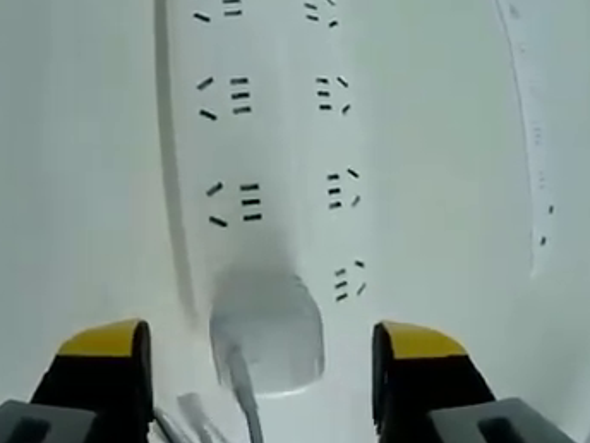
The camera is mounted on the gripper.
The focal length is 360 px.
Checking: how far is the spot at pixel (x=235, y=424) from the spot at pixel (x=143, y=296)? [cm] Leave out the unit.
9.7
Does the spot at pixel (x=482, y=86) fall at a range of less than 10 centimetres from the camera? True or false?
false
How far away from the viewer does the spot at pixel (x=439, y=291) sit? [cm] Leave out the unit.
24.0
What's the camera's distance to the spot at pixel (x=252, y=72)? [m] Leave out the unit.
0.143
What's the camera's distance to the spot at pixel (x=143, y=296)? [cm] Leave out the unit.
16.1
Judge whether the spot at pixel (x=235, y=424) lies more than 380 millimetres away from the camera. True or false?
false
